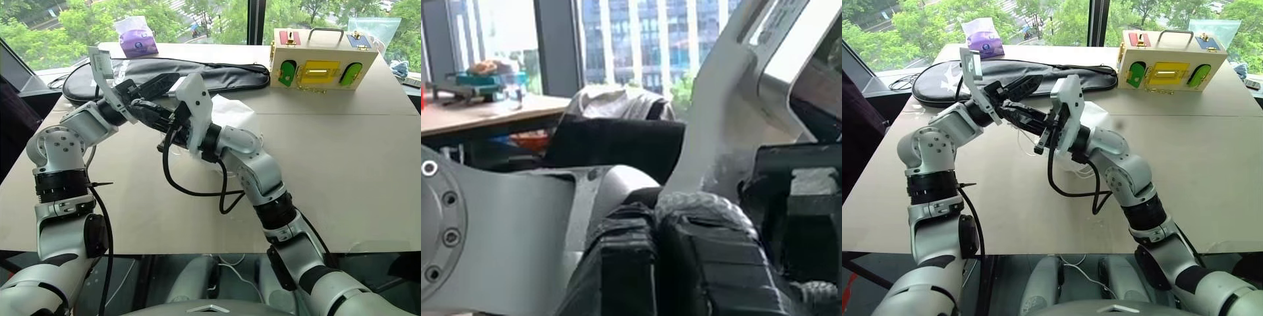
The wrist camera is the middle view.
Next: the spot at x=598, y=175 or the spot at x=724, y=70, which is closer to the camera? The spot at x=724, y=70.
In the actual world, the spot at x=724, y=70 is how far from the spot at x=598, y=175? About 50 millimeters.
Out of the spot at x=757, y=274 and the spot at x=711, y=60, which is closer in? The spot at x=757, y=274.
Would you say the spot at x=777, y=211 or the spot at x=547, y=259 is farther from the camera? The spot at x=547, y=259.
